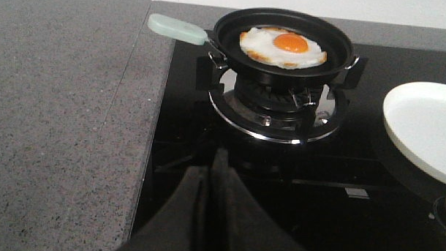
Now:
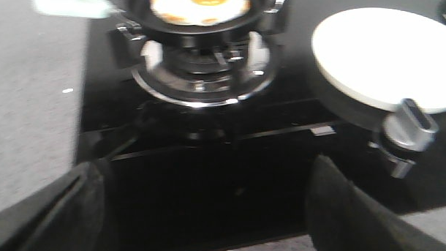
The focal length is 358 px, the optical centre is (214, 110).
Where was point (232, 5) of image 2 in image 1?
[312, 55]
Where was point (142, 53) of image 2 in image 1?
[221, 81]
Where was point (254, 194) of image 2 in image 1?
[303, 232]
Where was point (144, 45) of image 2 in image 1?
[223, 73]
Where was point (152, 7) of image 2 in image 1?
[240, 43]
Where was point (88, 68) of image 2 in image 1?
[169, 84]
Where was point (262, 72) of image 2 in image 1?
[326, 121]
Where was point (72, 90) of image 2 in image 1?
[152, 100]
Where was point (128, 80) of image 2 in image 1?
[203, 102]
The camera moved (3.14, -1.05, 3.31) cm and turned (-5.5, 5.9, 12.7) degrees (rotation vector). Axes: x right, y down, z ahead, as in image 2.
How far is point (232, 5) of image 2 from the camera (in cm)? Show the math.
In image 1: (312, 55)
Lens distortion: small
Corrected for the turn = (312, 55) rotated by (5.5, -5.9, -12.7) degrees = (257, 5)
Disparity in x = 257 - 232 = 25 px
Pixels from centre = 257 - 214 = 43 px
Depth = (focal length × move right - pixels from centre × move ahead) / disparity = (358 × 3.14 - 43 × 3.31) / 25 = (1124.12 - 142.33) / 25 = 981.79 / 25 = 39.3 cm
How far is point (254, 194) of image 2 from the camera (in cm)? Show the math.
In image 1: (303, 232)
Lens distortion: small
Corrected for the turn = (303, 232) rotated by (5.5, -5.9, -12.7) degrees = (283, 175)
Disparity in x = 283 - 254 = 29 px
Pixels from centre = 283 - 214 = 69 px
Depth = (focal length × move right - pixels from centre × move ahead) / disparity = (358 × 3.14 - 69 × 3.31) / 29 = (1124.12 - 228.39) / 29 = 895.73 / 29 = 30.9 cm
